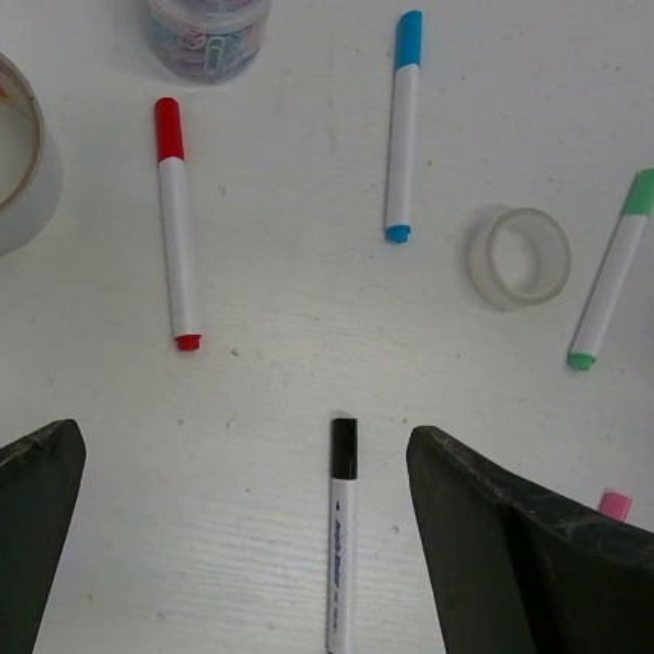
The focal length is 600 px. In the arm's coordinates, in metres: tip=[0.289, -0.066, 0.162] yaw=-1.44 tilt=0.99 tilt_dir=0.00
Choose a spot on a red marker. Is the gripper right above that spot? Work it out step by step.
Red marker: at (175, 196)
Where the gripper would land: (194, 433)
Gap right in the picture ≈ -0.011 m
Gap up in the picture ≈ 0.112 m
Picture right, in the arm's axes = (cos(yaw), sin(yaw)) = (cos(-1.44), sin(-1.44)) = (0.130, -0.991)
Picture up, in the arm's axes = (-sin(yaw), cos(yaw)) = (0.991, 0.130)
Move = gap right · picture right + gap up · picture up = -0.011 · (0.130, -0.991) + 0.112 · (0.991, 0.130) = (0.110, 0.025) m
Target = tip + move = (0.289, -0.066) + (0.110, 0.025) = (0.399, -0.041) m
Distance to move = √(0.110² + 0.025²) = 0.113 m
Lined up (within 0.02 m)? 0.113 ≥ 0.02, so no
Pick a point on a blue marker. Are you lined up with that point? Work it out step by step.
Blue marker: at (399, 120)
Where the gripper would land: (194, 433)
Gap right in the picture ≈ 0.103 m
Gap up in the picture ≈ 0.162 m
Picture right, in the arm's axes = (cos(yaw), sin(yaw)) = (cos(-1.44), sin(-1.44)) = (0.130, -0.991)
Picture up, in the arm's axes = (-sin(yaw), cos(yaw)) = (0.991, 0.130)
Move = gap right · picture right + gap up · picture up = 0.103 · (0.130, -0.991) + 0.162 · (0.991, 0.130) = (0.174, -0.081) m
Target = tip + move = (0.289, -0.066) + (0.174, -0.081) = (0.463, -0.147) m
Distance to move = √(0.174² + (-0.081)²) = 0.192 m
Lined up (within 0.02 m)? 0.192 ≥ 0.02, so no
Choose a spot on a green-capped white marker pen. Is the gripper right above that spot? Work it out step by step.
Green-capped white marker pen: at (645, 189)
Where the gripper would land: (194, 433)
Gap right in the picture ≈ 0.249 m
Gap up in the picture ≈ 0.137 m
Picture right, in the arm's axes = (cos(yaw), sin(yaw)) = (cos(-1.44), sin(-1.44)) = (0.130, -0.991)
Picture up, in the arm's axes = (-sin(yaw), cos(yaw)) = (0.991, 0.130)
Move = gap right · picture right + gap up · picture up = 0.249 · (0.130, -0.991) + 0.137 · (0.991, 0.130) = (0.168, -0.229) m
Target = tip + move = (0.289, -0.066) + (0.168, -0.229) = (0.457, -0.295) m
Distance to move = √(0.168² + (-0.229)²) = 0.284 m
Lined up (within 0.02 m)? 0.284 ≥ 0.02, so no
